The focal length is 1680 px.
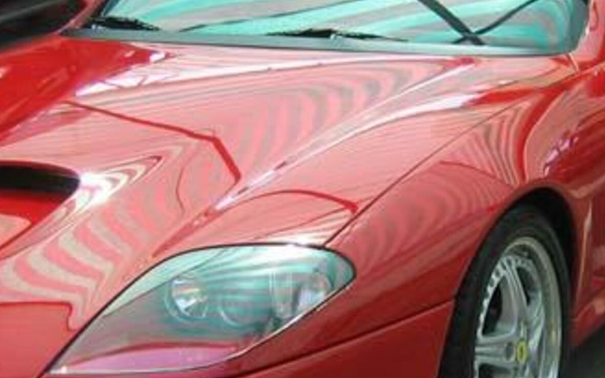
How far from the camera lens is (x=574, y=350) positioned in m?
4.34

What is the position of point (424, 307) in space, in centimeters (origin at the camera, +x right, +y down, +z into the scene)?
(25, 24, 345)

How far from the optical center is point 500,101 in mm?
4031

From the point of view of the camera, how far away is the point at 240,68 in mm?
4319

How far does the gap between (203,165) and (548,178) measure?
2.67 ft

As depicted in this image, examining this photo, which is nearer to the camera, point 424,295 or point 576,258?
point 424,295

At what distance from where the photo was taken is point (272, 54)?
4.42 metres

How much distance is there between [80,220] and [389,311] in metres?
0.69

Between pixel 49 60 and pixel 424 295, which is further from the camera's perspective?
pixel 49 60

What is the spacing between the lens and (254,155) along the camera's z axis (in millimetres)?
3734

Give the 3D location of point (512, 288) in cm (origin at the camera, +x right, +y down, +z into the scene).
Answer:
(48, 23, 384)

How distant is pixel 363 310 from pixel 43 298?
2.06ft

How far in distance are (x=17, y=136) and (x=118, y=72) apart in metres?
0.51

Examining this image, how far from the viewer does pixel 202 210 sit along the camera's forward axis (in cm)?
351

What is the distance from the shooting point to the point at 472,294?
3.60m

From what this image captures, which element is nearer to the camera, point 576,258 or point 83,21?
point 576,258

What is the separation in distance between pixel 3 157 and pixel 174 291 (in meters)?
0.77

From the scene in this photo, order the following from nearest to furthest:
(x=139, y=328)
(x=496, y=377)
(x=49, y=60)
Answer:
1. (x=139, y=328)
2. (x=496, y=377)
3. (x=49, y=60)

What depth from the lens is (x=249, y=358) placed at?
10.4 feet

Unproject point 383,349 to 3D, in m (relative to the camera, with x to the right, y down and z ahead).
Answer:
(0.16, 0.32, 3.36)

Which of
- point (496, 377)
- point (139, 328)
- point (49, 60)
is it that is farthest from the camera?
point (49, 60)

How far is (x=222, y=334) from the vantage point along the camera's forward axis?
319cm

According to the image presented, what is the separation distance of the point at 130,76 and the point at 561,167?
1.16 meters
